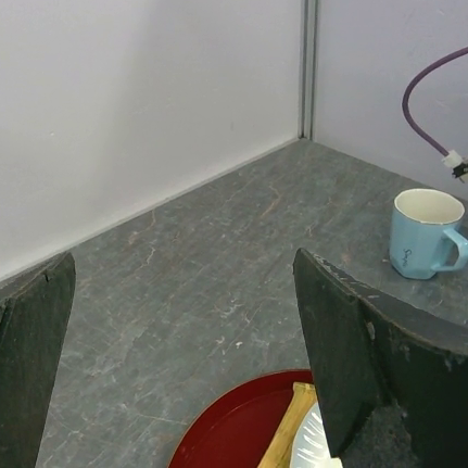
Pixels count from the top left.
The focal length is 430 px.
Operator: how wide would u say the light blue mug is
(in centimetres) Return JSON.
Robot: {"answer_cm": 8.4}
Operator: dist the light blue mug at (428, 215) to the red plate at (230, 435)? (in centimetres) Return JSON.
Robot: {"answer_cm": 39.0}
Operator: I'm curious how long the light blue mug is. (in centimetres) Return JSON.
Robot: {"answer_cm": 12.1}
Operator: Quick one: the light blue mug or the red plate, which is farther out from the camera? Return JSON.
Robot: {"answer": "light blue mug"}
